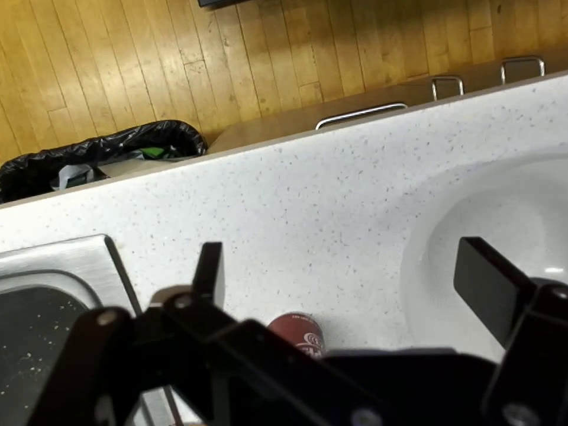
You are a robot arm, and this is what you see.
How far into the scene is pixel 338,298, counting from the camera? 411 millimetres, roughly.
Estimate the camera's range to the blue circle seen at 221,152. No blue circle in view, so I can't say.
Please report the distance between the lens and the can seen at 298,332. Depth: 378 millimetres.
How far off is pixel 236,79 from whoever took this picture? About 1161 millimetres.
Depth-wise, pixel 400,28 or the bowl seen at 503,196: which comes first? The bowl seen at 503,196.
